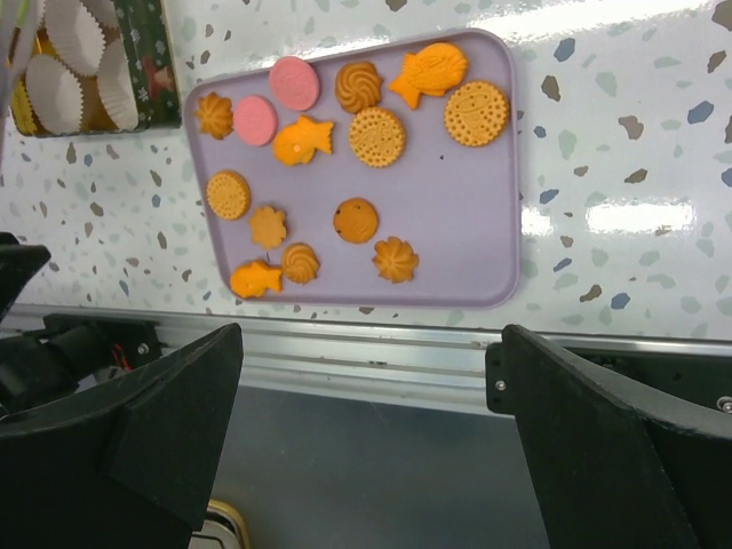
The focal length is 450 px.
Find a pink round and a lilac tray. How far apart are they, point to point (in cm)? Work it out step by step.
Pink round: pixel (293, 79), depth: about 37.2 cm
Lilac tray: pixel (446, 199), depth: about 37.7 cm
Difference in the image plane: about 16.2 cm
Depth difference = 37.7 - 37.2 = 0.5 cm
Straight-line distance = sqrt(difference in the image plane^2 + depth difference^2) = sqrt(16.2^2 + 0.5^2) = 16.2 cm
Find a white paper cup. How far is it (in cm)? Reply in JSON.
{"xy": [54, 88], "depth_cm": 44.9}
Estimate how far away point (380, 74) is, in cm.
35.9
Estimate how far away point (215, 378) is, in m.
0.12
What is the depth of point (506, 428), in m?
0.43
